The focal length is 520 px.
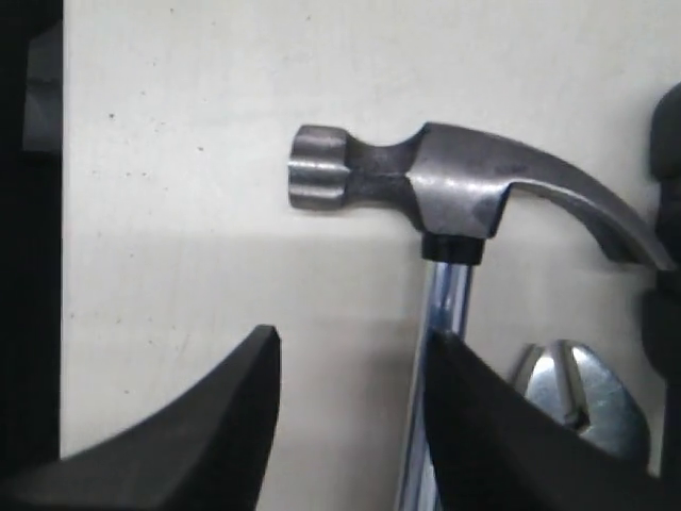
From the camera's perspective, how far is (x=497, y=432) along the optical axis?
75 mm

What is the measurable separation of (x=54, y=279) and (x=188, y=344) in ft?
0.147

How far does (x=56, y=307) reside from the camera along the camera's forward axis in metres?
0.157

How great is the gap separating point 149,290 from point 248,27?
8.2 cm

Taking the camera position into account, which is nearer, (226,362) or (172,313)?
(226,362)

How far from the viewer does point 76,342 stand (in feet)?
0.508

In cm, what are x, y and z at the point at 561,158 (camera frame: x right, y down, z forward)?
(6.4, -2.2, 15.1)

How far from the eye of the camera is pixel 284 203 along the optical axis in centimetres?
15.4

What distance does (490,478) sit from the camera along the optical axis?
0.074 m

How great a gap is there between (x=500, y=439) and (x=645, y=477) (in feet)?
0.057

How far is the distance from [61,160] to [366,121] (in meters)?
0.091

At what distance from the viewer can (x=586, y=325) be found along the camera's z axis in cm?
15.3

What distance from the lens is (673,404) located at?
0.131 m

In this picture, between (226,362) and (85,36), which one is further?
(85,36)

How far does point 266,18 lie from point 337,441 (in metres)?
0.124

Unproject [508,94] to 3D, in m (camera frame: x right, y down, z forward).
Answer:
(0.048, -0.040, 0.151)

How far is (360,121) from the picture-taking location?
15.2 centimetres

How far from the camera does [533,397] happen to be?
14.9cm

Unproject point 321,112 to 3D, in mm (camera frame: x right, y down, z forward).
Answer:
(-5, -35, 152)

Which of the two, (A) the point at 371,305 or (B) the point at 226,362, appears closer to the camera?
(B) the point at 226,362
